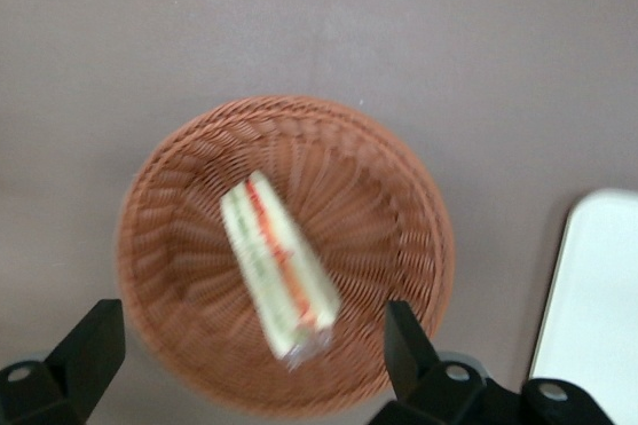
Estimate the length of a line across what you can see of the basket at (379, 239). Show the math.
Real size ≈ 28.8 cm
Edge pixels: (179, 376), (388, 132)
Size in the image = sqrt((388 - 179)^2 + (376 - 132)^2) = 321 px
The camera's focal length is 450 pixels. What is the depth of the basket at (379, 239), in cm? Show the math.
Depth = focal length * real size / size in the image = 450 * 28.8 / 321 = 40.4 cm
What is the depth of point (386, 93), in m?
0.412
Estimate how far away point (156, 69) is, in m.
0.416
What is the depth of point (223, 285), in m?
0.432
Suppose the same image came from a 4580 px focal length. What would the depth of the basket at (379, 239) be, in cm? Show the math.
Depth = focal length * real size / size in the image = 4580 * 28.8 / 321 = 410.9 cm
